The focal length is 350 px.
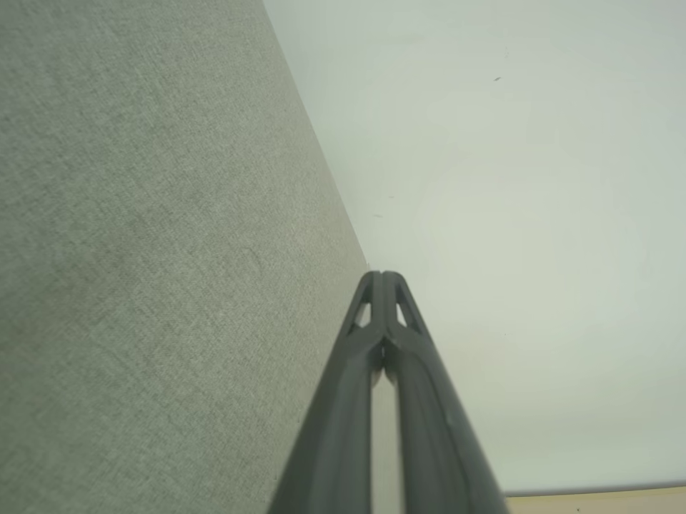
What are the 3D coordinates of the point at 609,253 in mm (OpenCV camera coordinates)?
(515, -7, 634)

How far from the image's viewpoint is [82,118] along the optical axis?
14.1 cm

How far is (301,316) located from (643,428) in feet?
3.487

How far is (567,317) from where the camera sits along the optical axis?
0.732 meters

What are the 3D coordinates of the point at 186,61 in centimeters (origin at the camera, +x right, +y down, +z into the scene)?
(-9.1, -11.4, 20.3)

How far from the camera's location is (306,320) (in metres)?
0.279

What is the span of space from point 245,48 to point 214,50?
0.053 metres

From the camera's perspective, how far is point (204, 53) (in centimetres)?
22.2

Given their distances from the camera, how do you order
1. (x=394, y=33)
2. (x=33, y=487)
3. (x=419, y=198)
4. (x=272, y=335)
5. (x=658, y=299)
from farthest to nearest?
(x=658, y=299), (x=419, y=198), (x=394, y=33), (x=272, y=335), (x=33, y=487)

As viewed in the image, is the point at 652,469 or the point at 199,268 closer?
the point at 199,268

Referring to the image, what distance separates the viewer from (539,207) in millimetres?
597

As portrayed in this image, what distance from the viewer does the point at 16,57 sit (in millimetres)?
121

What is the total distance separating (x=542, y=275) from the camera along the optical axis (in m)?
0.677

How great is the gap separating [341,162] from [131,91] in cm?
44.8

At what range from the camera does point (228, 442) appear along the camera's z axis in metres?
0.186

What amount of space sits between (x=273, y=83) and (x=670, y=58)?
0.568 meters

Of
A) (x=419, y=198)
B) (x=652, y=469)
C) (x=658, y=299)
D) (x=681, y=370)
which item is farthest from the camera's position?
(x=652, y=469)

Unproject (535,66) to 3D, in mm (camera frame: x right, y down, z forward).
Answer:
(280, -278, 476)

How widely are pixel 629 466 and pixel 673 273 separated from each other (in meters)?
0.640

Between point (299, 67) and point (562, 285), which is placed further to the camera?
point (562, 285)

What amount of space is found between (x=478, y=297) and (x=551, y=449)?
0.650 metres

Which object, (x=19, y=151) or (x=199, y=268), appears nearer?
(x=19, y=151)

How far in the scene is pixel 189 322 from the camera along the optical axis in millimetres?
175
